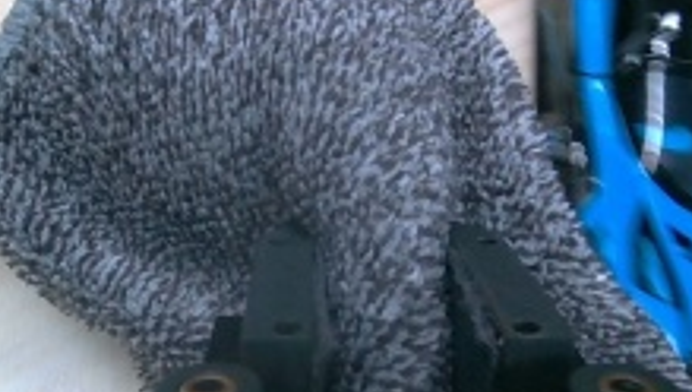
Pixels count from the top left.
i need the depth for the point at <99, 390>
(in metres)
0.13 m.
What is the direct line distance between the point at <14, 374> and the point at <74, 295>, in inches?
2 in.
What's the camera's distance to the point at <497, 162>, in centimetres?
11 cm.
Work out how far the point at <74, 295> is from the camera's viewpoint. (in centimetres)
10 cm.
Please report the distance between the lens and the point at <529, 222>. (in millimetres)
104 mm.
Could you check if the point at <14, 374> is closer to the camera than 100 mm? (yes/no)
No.
